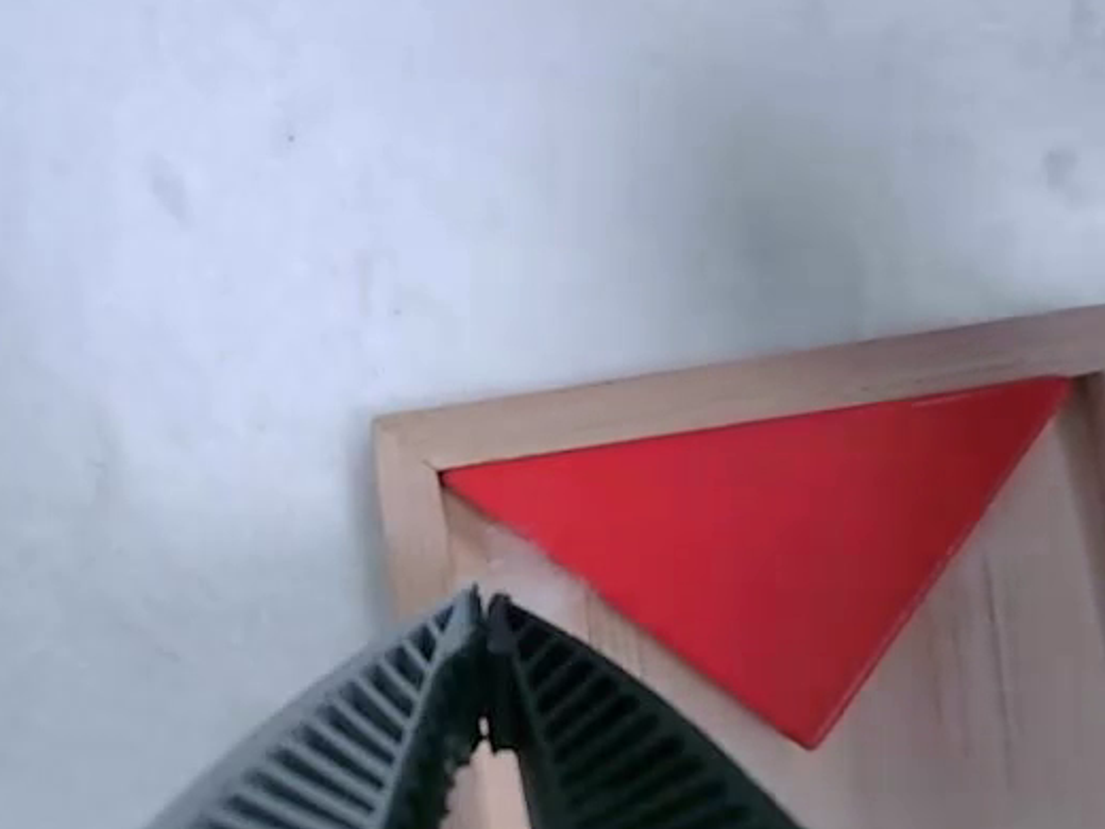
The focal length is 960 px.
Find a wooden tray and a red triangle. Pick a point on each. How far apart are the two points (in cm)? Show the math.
Wooden tray: pixel (1016, 776), depth ≈ 14.6 cm
Red triangle: pixel (776, 547), depth ≈ 14.6 cm
Offset in the image plane ≈ 5.0 cm
Depth offset = 14.6 − 14.6 = 0.0 cm
Total distance = √(offset in the image plane² + depth offset²) = √(5.0² + 0.0²) = 5.0 cm
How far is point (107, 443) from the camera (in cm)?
15.8
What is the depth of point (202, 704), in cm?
15.3
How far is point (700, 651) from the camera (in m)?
0.144
